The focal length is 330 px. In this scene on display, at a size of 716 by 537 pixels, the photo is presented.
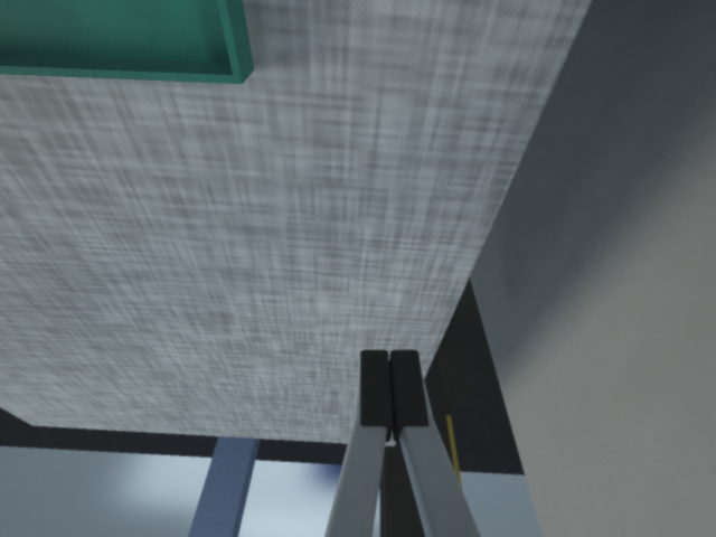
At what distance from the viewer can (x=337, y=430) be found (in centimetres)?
55.6

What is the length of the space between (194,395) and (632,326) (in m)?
0.578

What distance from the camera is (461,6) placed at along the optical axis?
0.154 meters

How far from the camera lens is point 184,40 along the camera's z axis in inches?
6.47

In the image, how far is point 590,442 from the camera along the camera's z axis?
1.464 feet

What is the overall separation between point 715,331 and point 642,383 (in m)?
0.100

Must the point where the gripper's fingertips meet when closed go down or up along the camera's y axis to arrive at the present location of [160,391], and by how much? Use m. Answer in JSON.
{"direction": "down", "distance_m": 0.141}

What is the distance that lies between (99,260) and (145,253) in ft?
0.151

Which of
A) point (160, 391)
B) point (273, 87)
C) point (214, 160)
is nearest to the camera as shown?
point (273, 87)

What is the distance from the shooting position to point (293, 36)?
0.164 metres

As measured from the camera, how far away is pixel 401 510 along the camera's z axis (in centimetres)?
109.7

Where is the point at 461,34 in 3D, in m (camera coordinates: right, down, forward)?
(0.050, -0.114, 0.161)

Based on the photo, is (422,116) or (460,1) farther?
(422,116)

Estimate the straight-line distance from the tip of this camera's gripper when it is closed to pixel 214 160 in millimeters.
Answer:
174

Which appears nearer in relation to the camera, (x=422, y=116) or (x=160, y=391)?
(x=422, y=116)

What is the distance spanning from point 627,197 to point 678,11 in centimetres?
19.9

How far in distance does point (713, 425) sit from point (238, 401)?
0.532 m

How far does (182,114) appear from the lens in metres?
0.193

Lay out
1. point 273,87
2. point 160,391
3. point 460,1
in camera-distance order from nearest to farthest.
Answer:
point 460,1 → point 273,87 → point 160,391

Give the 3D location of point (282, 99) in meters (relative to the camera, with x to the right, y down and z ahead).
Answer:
(-0.042, -0.095, 0.185)

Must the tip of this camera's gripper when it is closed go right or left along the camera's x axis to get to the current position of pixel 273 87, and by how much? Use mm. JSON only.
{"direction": "left", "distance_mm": 57}

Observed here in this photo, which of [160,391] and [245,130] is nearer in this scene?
[245,130]

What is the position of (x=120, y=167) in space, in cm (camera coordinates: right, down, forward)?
(-15.7, -6.7, 21.9)

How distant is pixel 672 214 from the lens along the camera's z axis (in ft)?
1.155

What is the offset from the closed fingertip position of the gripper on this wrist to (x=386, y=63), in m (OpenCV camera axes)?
(0.004, -0.139, 0.054)

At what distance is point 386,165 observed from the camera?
211mm

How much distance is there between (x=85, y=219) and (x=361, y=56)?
0.236m
